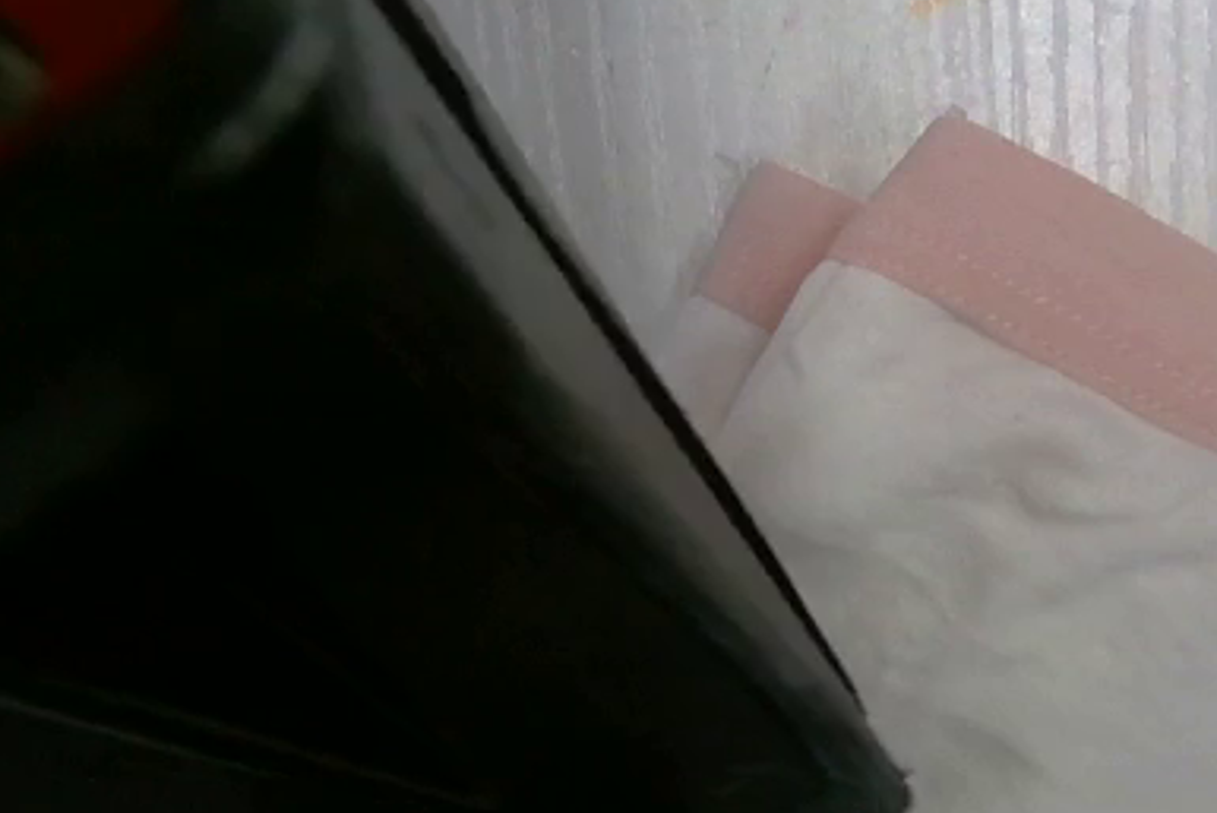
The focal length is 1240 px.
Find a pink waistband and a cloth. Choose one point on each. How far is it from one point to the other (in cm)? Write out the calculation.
Pink waistband: pixel (1028, 251), depth ≈ 13.2 cm
Cloth: pixel (1073, 479), depth ≈ 13.4 cm
Gap across the image ≈ 2.5 cm
Depth gap = 13.4 − 13.2 = 0.2 cm
Distance = √(gap across the image² + depth gap²) = √(2.5² + 0.2²) = 2.5 cm
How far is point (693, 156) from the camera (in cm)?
13.6
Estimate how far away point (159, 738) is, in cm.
6.2
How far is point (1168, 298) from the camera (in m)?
0.132
